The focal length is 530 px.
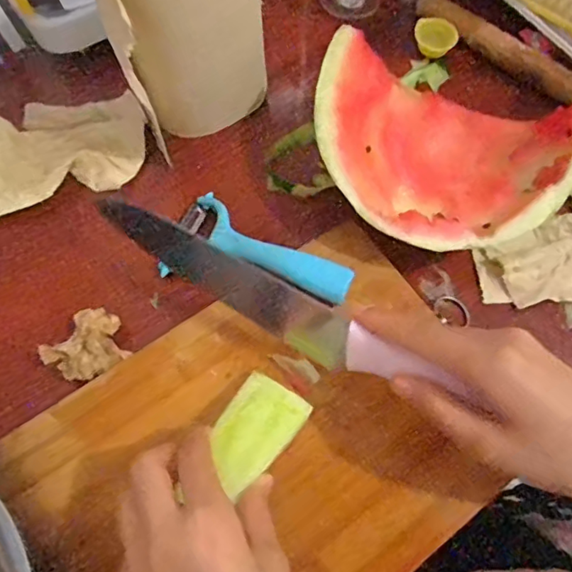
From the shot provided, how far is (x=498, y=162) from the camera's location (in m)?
0.388

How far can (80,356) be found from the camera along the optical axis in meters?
0.353

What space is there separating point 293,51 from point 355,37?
206 millimetres

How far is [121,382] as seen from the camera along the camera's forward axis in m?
0.360

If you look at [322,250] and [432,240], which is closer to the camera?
[432,240]

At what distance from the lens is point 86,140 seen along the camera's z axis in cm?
43.2

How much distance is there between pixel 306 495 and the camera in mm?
328

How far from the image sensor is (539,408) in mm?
244

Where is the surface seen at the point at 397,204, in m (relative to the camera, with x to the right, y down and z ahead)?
(0.084, -0.061, 0.387)

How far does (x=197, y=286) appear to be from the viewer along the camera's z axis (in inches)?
14.81

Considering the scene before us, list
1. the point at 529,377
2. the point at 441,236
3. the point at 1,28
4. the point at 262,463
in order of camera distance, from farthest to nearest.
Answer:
the point at 1,28 → the point at 441,236 → the point at 262,463 → the point at 529,377

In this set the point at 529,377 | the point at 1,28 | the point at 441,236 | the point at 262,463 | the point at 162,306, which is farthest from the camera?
the point at 1,28

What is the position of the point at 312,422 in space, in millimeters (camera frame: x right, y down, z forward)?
(18, 87, 340)

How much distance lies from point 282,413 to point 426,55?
34.8cm

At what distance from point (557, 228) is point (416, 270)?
0.367 feet

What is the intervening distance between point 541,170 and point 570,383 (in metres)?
0.174

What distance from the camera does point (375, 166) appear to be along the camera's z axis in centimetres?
39.4

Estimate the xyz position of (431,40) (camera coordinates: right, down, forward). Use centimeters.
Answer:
(13.5, -22.6, 46.9)

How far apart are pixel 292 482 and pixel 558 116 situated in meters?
0.307

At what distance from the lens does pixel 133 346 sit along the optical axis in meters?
0.369

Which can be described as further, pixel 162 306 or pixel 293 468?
pixel 162 306

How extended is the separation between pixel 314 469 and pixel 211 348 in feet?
0.337

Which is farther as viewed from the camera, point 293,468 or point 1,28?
point 1,28
